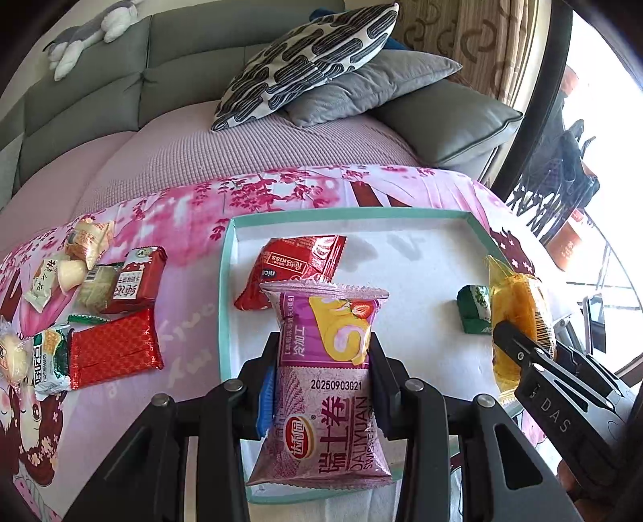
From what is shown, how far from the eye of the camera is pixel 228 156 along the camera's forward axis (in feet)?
1.155

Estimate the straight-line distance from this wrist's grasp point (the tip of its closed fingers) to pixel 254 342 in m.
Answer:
0.073

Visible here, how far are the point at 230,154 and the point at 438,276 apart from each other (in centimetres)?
35.9

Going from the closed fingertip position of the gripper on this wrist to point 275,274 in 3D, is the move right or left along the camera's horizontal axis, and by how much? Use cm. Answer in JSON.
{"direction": "left", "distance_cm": 3.0}

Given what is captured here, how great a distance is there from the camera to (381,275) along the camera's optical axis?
0.232 meters

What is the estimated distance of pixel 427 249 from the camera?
26.0 centimetres

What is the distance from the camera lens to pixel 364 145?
41.1 centimetres

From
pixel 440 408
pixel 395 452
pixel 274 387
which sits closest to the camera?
pixel 440 408

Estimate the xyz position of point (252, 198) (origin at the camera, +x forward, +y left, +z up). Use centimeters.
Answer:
(28.2, 8.2, 9.5)

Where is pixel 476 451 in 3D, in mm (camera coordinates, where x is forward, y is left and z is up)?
(49, -47, -53)

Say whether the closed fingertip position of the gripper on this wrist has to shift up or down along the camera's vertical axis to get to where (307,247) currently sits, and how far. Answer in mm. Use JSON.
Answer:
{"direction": "up", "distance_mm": 56}

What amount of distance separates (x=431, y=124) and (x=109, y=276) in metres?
0.588

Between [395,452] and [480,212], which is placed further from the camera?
[480,212]

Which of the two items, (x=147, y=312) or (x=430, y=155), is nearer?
(x=147, y=312)

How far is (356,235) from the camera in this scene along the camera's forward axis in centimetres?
26.0

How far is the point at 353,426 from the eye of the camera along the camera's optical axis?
80 mm

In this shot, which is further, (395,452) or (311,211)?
(311,211)

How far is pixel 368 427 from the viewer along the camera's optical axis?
8.0cm

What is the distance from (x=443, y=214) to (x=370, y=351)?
0.241m

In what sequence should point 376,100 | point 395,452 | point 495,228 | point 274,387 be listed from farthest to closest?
point 376,100 > point 495,228 > point 395,452 > point 274,387

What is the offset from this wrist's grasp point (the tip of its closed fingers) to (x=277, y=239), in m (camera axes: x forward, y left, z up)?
(0.052, 0.032, 0.063)

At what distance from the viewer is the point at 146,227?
246 mm

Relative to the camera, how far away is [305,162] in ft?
1.172

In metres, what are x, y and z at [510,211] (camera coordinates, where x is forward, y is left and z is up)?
(0.355, -0.360, 0.125)

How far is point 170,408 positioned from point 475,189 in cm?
49.9

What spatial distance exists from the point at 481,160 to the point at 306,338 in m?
0.594

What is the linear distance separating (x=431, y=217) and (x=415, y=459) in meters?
0.277
